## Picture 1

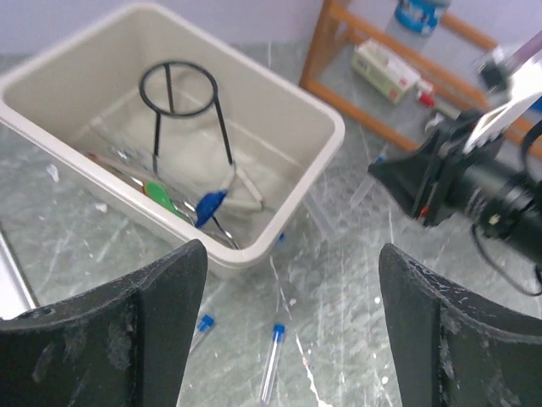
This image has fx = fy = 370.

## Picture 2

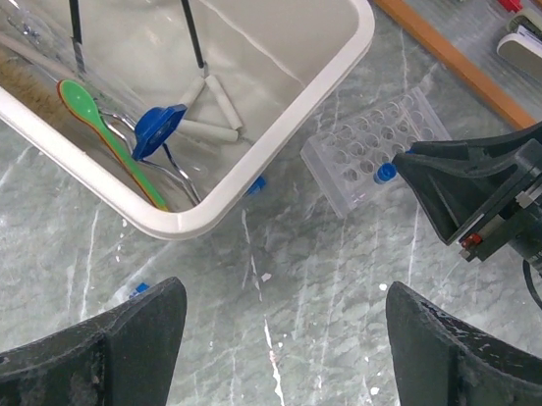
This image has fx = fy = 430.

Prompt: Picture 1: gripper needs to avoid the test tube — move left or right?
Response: right

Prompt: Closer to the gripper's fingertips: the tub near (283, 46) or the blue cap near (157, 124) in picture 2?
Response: the blue cap

